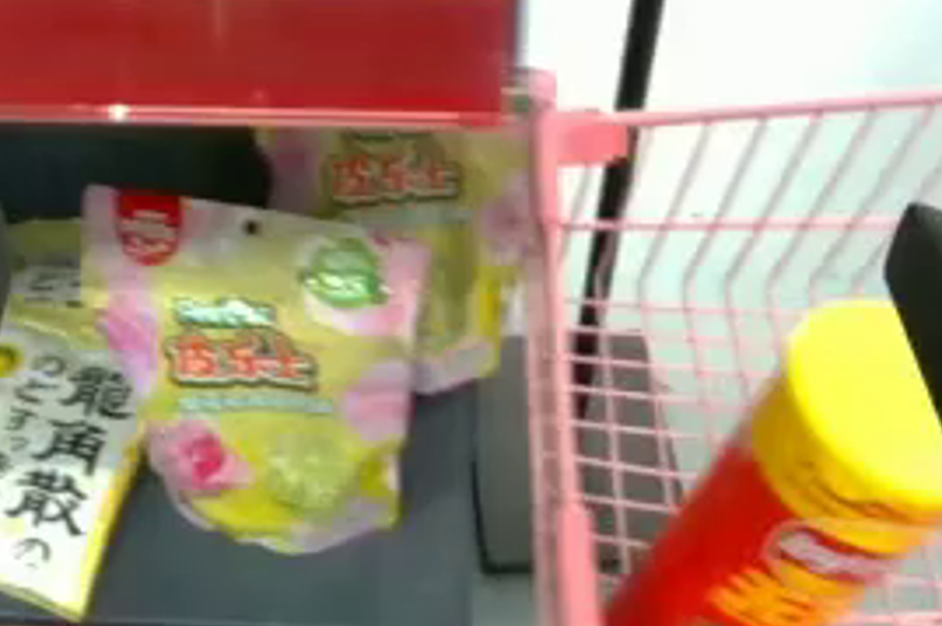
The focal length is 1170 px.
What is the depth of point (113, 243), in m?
0.574
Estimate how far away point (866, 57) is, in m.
1.842
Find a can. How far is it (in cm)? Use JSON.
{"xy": [831, 487], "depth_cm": 34.1}
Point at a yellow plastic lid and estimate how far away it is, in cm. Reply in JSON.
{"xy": [856, 372], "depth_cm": 34.7}
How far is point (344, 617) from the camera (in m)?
0.627
